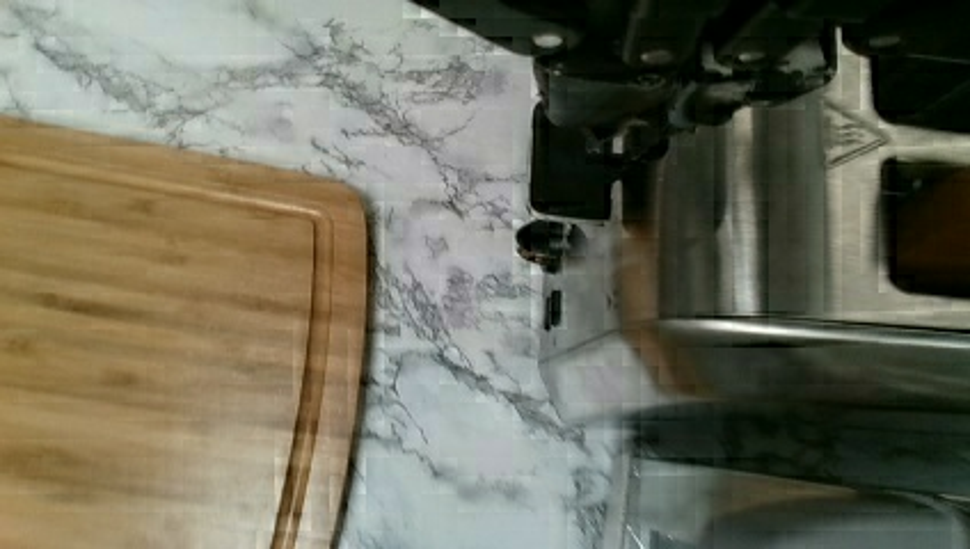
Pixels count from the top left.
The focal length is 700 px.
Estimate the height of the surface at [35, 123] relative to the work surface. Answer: ~0.7 inches
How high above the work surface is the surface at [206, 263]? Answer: ~0.7 inches
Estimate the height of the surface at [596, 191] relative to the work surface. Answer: ~6.0 inches
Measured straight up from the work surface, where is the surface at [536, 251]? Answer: ~2.5 inches
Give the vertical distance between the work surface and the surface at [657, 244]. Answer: ~6.4 inches
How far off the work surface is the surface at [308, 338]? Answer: ~0.6 inches
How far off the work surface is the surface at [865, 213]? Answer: ~7.4 inches
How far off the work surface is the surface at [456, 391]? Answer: ~0.0 inches
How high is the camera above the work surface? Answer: ~14.2 inches
